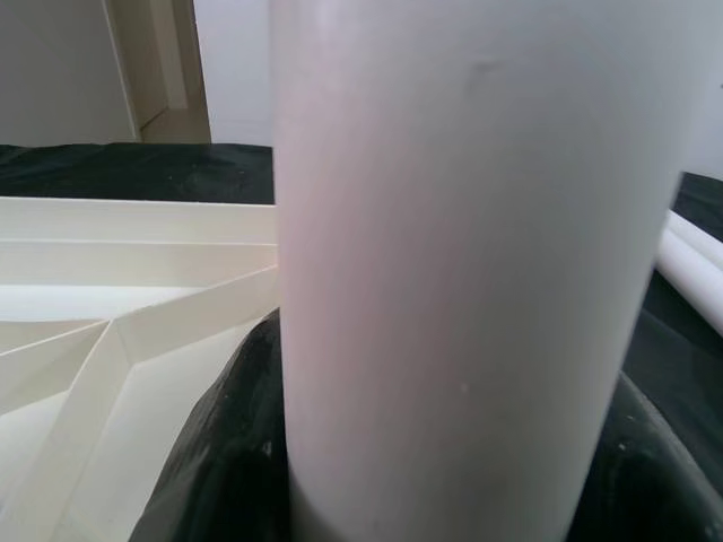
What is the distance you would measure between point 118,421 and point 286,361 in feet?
0.62

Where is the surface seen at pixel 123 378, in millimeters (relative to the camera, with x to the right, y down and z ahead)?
(-118, 57, 227)

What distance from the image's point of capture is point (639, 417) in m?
0.06

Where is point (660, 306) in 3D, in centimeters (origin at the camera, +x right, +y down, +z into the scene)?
(20.9, 2.9, 31.7)

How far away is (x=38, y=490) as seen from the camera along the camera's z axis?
173mm

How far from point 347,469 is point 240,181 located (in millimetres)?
421

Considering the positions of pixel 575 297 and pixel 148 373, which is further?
pixel 148 373

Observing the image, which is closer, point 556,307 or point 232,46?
point 556,307

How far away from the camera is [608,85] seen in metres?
0.04

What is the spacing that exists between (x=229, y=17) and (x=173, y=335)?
0.28 metres

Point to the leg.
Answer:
(475,259)

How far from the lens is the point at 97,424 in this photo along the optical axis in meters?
0.20

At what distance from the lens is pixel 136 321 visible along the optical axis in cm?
23.5

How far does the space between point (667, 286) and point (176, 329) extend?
0.34 metres

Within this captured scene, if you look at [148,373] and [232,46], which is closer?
[148,373]

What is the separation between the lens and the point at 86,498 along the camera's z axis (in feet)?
0.57

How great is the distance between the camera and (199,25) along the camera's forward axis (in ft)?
1.26

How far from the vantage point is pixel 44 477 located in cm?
17.6
